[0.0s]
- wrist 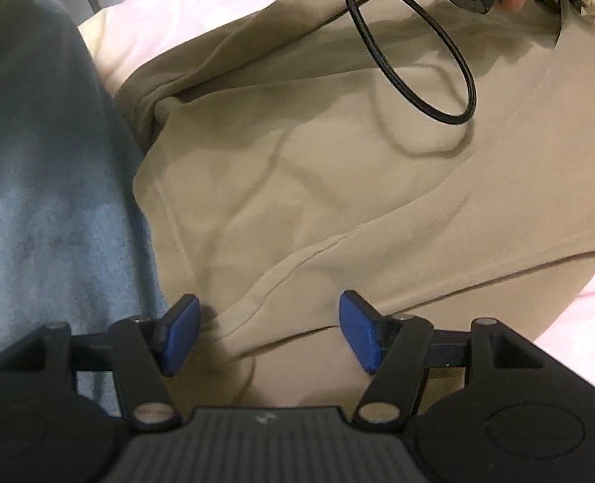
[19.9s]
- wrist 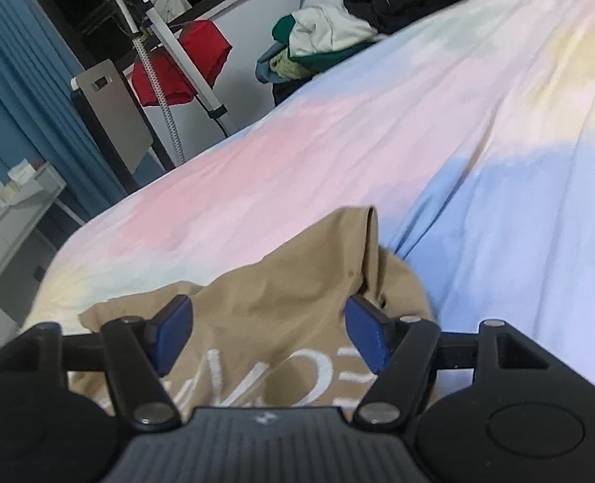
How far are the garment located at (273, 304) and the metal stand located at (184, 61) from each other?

About 105.8 centimetres

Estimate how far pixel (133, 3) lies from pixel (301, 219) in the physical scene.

About 99.5 centimetres

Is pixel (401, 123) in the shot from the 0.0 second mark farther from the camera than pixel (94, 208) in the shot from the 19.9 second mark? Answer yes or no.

No

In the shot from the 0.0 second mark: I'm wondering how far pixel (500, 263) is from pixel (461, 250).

About 2.0 centimetres

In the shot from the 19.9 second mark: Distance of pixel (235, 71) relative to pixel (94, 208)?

About 103.1 centimetres

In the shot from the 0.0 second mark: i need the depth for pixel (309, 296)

About 16.5 centimetres

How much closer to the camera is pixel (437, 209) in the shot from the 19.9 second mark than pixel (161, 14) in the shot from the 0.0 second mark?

5.3 centimetres

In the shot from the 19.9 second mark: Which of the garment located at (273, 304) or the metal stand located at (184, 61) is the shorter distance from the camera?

The garment

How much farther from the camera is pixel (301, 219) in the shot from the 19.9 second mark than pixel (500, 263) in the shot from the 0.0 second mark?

22.5 centimetres

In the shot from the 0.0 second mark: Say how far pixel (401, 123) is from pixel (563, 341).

About 14.6 centimetres

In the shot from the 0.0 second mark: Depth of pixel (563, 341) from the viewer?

About 15.0 centimetres

